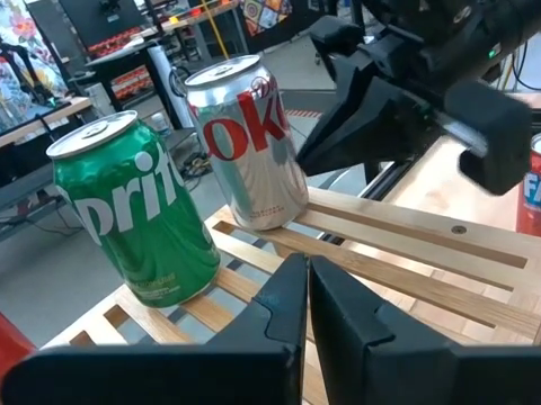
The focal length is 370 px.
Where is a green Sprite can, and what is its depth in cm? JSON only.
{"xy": [118, 180], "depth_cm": 19.3}
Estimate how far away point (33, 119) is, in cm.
225.3
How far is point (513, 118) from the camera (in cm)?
16.8
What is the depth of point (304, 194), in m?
0.302
